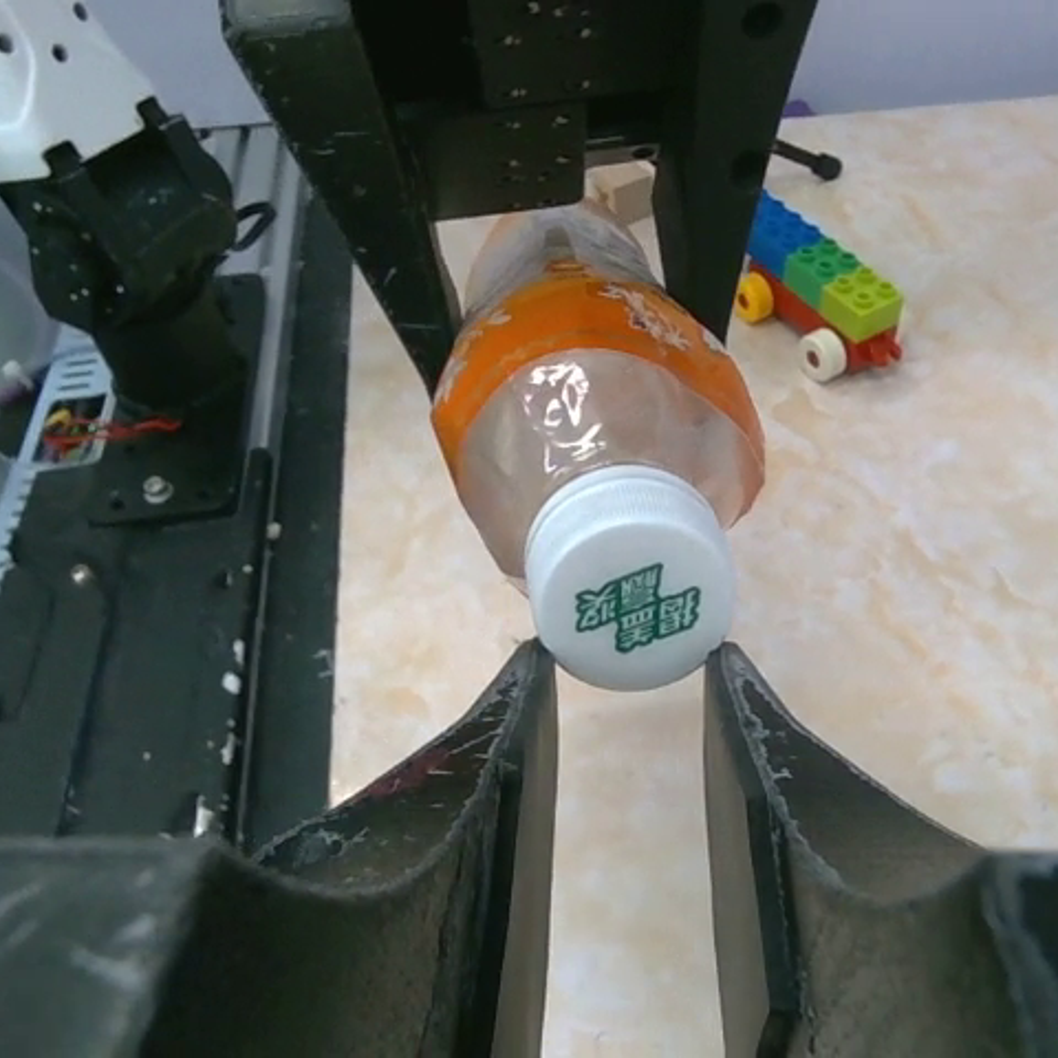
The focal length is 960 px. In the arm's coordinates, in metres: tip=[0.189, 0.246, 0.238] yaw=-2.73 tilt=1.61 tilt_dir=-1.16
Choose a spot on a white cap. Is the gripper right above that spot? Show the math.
White cap: at (624, 545)
Where the gripper would land: (636, 666)
Offset right in the image ~ -0.002 m
Offset up in the image ~ 0.005 m
Image right, in the arm's axes = (cos(yaw), sin(yaw)) = (cos(-2.73), sin(-2.73)) = (-0.916, -0.400)
Image up, in the arm's axes = (-sin(yaw), cos(yaw)) = (0.400, -0.916)
Move = offset right * image right + offset up * image up = -0.002 * (-0.916, -0.400) + 0.005 * (0.400, -0.916) = (0.004, -0.004) m
Goal = tip + move = (0.189, 0.246) + (0.004, -0.004) = (0.193, 0.242) m
Distance to move = sqrt(0.004**2 + (-0.004)**2) = 0.006 m
Lined up (within 0.02 m)? 0.006 < 0.02, so yes
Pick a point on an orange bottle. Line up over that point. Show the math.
Orange bottle: at (600, 435)
Where the gripper would land: (636, 666)
Offset right in the image ~ -0.006 m
Offset up in the image ~ 0.031 m
Image right, in the arm's axes = (cos(yaw), sin(yaw)) = (cos(-2.73), sin(-2.73)) = (-0.916, -0.400)
Image up, in the arm's axes = (-sin(yaw), cos(yaw)) = (0.400, -0.916)
Move = offset right * image right + offset up * image up = -0.006 * (-0.916, -0.400) + 0.031 * (0.400, -0.916) = (0.018, -0.026) m
Goal = tip + move = (0.189, 0.246) + (0.018, -0.026) = (0.207, 0.220) m
Distance to move = sqrt(0.018**2 + (-0.026)**2) = 0.032 m
Lined up already (within 0.02 m)? 0.032 >= 0.02, so no
